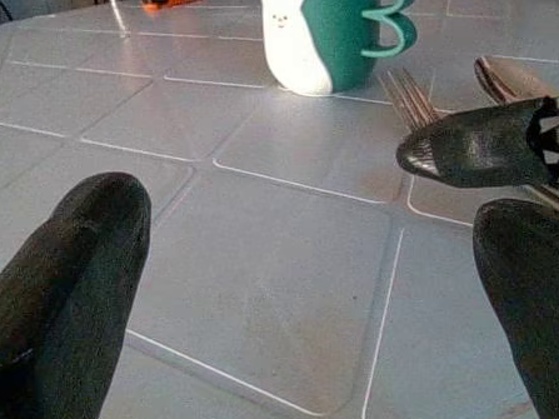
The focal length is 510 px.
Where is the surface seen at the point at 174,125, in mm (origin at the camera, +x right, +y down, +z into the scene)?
(-67, -53, 320)

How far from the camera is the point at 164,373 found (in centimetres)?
16.6

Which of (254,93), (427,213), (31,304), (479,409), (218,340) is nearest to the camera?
(31,304)

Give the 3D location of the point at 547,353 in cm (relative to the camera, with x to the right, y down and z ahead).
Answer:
(4.0, 2.2, 7.8)

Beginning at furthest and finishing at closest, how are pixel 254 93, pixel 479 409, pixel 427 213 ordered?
pixel 254 93
pixel 427 213
pixel 479 409

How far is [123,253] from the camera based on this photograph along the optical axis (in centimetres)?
8.7

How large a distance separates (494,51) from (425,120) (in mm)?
137

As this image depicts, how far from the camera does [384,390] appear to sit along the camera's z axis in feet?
0.51

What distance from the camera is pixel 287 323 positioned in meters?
0.18

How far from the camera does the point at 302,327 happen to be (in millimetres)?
177

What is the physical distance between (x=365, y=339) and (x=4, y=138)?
0.922 ft

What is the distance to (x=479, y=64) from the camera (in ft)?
0.98

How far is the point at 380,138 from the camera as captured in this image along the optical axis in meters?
0.28

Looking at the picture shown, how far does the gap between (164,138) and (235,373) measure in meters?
0.18

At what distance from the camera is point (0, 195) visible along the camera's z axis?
0.27m

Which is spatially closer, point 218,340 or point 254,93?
point 218,340

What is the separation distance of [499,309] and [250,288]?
0.11 m

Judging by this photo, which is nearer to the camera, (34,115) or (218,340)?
(218,340)

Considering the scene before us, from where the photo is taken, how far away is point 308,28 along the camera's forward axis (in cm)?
29.5

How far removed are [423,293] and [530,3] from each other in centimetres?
42.2

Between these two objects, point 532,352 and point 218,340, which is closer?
point 532,352

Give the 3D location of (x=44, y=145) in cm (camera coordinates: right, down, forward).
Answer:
(-14.8, -4.0, 31.6)

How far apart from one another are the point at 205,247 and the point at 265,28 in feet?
0.56
